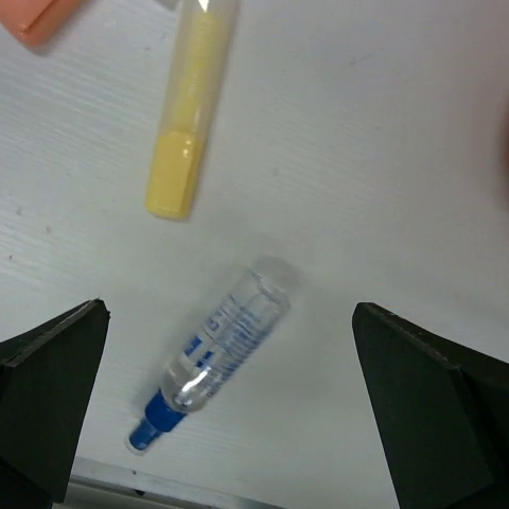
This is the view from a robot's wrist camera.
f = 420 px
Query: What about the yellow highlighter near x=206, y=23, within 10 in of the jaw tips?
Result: yep
